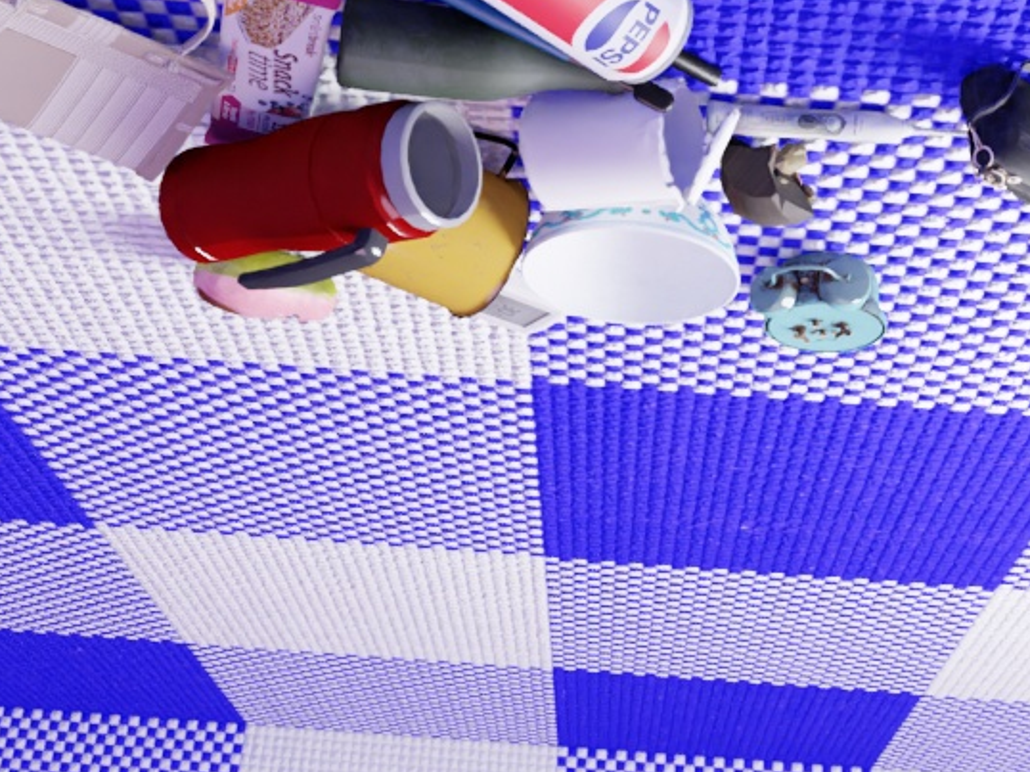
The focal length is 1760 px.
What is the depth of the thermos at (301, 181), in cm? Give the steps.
Edges: (166, 236), (480, 152)
Real size across the view ~ 19.8 cm
Size in pixels = sqrt((480 - 166)**2 + (236 - 152)**2) = 325 px
Distance = focal length * real size / size in pixels = 1760 * 19.8 / 325 = 107.2 cm
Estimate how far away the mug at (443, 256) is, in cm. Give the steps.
Edges: (385, 284), (519, 181)
Real size across the view ~ 11.1 cm
Size in pixels = sqrt((519 - 385)**2 + (284 - 181)**2) = 169 px
Distance = focal length * real size / size in pixels = 1760 * 11.1 / 169 = 115.6 cm
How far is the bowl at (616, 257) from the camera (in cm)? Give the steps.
Edges: (519, 275), (737, 259)
Real size across the view ~ 14.6 cm
Size in pixels = sqrt((737 - 519)**2 + (275 - 259)**2) = 219 px
Distance = focal length * real size / size in pixels = 1760 * 14.6 / 219 = 117.3 cm
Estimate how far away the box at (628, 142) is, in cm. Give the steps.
Edges: (518, 134), (735, 128)
Real size across the view ~ 13.2 cm
Size in pixels = sqrt((735 - 518)**2 + (134 - 128)**2) = 217 px
Distance = focal length * real size / size in pixels = 1760 * 13.2 / 217 = 107.1 cm
